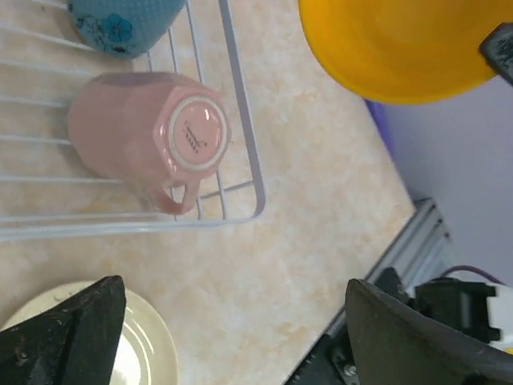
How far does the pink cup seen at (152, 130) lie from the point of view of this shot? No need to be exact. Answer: 259 millimetres.
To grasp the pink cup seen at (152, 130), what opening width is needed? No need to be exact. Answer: 84 millimetres.
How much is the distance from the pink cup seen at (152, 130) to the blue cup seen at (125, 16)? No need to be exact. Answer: 130 millimetres.
